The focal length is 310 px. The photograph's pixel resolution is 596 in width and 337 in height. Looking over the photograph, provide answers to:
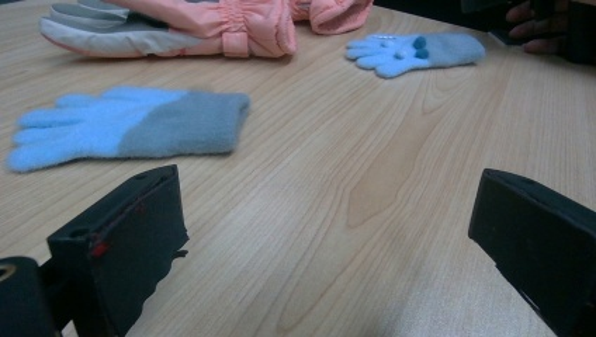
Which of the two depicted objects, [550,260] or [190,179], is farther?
[190,179]

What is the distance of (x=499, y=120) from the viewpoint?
236mm

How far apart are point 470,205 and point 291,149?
0.107 m

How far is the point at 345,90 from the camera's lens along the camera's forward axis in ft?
0.827

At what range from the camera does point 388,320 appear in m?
0.120

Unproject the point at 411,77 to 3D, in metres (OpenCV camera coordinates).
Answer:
(0.103, -0.083, 0.277)

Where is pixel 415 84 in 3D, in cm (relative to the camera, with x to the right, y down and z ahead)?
(10.3, -7.4, 26.7)

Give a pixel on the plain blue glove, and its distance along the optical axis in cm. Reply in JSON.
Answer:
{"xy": [127, 127], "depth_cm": 18.2}

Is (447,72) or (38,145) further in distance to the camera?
(447,72)

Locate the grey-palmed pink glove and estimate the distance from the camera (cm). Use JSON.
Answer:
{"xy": [175, 32], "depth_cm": 25.3}

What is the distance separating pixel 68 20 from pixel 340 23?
10.09 inches

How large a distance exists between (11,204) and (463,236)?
224 mm

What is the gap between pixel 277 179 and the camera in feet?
0.568

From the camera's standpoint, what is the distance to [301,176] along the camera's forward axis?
0.176m

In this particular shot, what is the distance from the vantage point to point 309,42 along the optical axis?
32.1cm

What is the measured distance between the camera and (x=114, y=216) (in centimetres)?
6.2

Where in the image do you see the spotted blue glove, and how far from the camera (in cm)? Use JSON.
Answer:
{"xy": [413, 54], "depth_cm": 29.2}

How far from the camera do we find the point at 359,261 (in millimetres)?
138

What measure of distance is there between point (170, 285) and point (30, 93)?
0.202 metres

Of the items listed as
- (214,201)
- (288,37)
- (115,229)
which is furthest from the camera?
(288,37)
